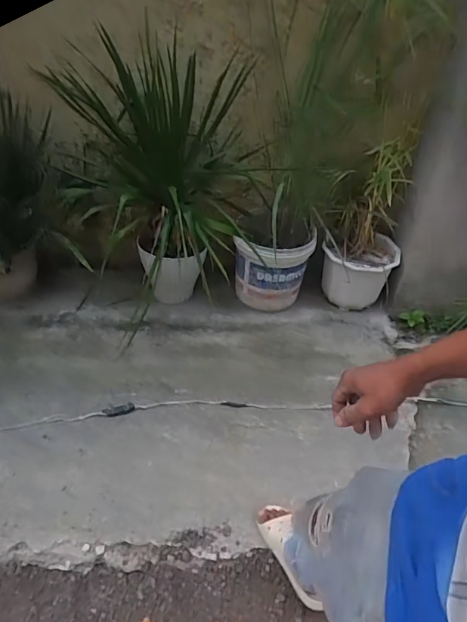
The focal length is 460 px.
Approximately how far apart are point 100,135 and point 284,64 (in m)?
0.693

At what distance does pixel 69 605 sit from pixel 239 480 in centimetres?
50.4

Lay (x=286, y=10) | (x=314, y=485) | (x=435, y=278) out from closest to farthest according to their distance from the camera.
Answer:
1. (x=314, y=485)
2. (x=286, y=10)
3. (x=435, y=278)

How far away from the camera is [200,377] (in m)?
1.566

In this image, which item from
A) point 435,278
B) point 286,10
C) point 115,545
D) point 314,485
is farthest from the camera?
point 435,278

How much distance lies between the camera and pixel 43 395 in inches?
59.03

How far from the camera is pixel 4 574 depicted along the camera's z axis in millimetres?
1087

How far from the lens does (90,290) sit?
1.792m

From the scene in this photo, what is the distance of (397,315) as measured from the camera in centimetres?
184.6

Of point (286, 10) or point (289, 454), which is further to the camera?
point (286, 10)

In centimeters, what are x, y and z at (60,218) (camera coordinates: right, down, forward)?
(-66.0, -35.4, 174.0)

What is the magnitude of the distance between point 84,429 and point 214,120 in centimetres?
122.9

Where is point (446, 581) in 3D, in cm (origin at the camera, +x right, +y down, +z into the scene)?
(15.2, 19.3, 32.5)

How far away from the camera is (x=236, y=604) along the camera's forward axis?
109.7 centimetres

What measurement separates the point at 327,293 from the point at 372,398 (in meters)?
1.382

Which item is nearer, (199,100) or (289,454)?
(289,454)

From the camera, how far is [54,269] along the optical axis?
1.718 m

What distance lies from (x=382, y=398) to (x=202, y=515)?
842 millimetres

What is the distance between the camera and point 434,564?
1.164 ft

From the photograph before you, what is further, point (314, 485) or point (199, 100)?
point (199, 100)

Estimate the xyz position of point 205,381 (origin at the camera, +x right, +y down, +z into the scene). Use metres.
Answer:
(-0.097, 0.241, 1.555)

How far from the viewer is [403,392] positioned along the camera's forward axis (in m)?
0.523

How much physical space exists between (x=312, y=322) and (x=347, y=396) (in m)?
1.180
